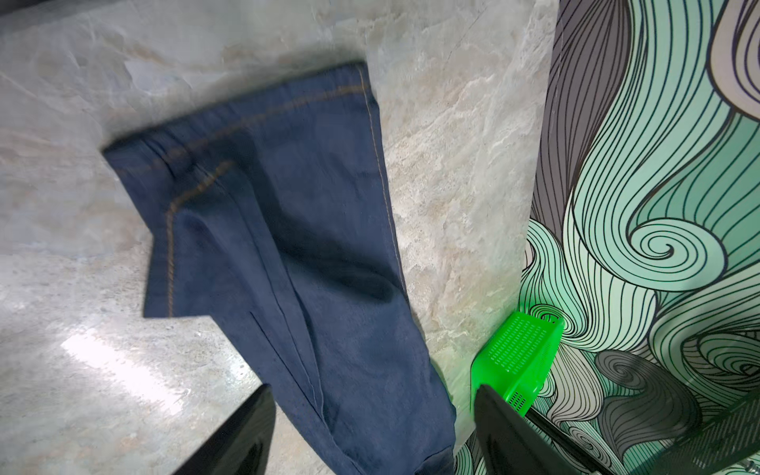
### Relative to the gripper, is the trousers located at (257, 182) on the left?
Yes

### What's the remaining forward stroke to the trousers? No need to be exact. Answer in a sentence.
To be level with the trousers, the gripper must still advance 111 mm.

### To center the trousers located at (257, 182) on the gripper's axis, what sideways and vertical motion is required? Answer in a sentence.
The in-plane displacement from the gripper axis to the trousers located at (257, 182) amounts to 74 mm left and 44 mm up.

